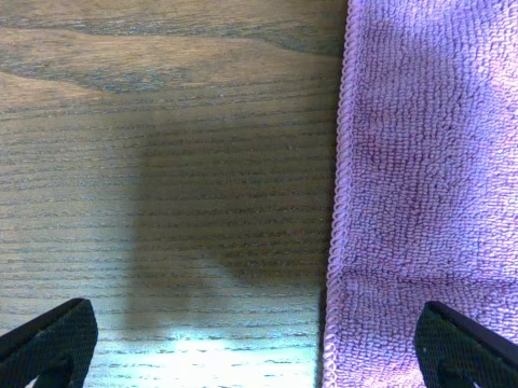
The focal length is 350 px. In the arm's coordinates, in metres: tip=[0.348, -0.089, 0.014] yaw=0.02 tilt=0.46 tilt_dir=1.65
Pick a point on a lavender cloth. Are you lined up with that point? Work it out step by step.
Lavender cloth: pixel (463, 217)
Spot straight below the gripper: (251, 292)
Offset right in the picture ≈ 0.070 m
Offset up in the picture ≈ 0.027 m
Picture right, in the arm's axes = (cos(yaw), sin(yaw)) = (cos(0.02), sin(0.02)) = (1.000, 0.020)
Picture up, in the arm's axes = (-sin(yaw), cos(yaw)) = (-0.020, 1.000)
Move = offset right × picture right + offset up × picture up = 0.070 × (1.000, 0.020) + 0.027 × (-0.020, 1.000) = (0.069, 0.028) m
Goal = tip + move = (0.348, -0.089) + (0.069, 0.028) = (0.417, -0.061) m
Length of the move = √(0.069² + 0.028²) = 0.074 m
Lined up (within 0.02 m)? 0.074 ≥ 0.02, so no
